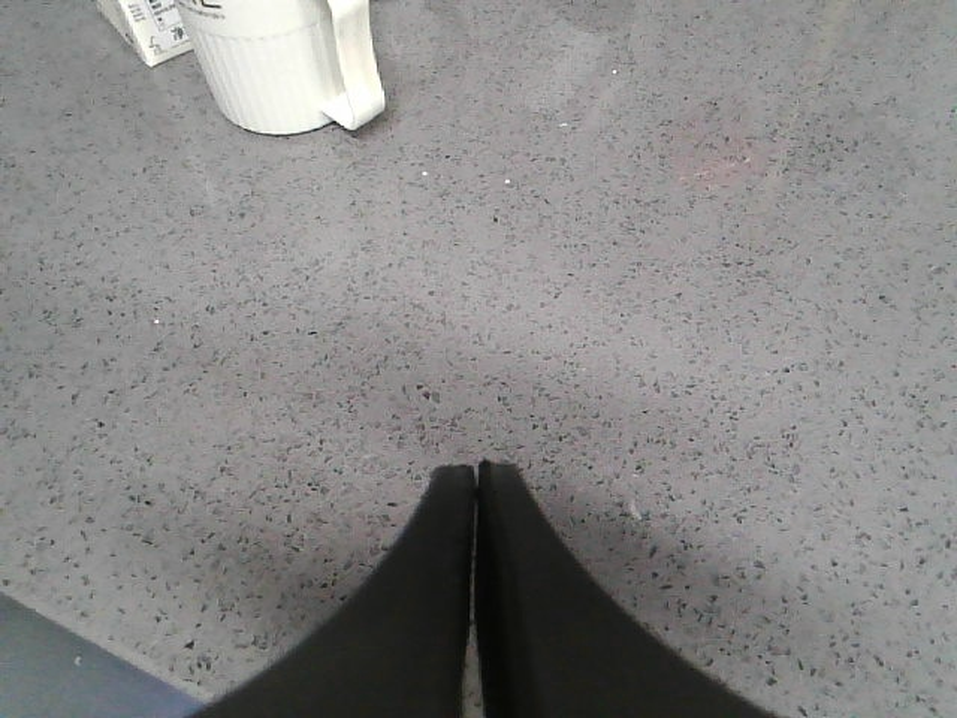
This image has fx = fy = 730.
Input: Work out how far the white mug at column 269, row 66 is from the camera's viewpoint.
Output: 33 cm.
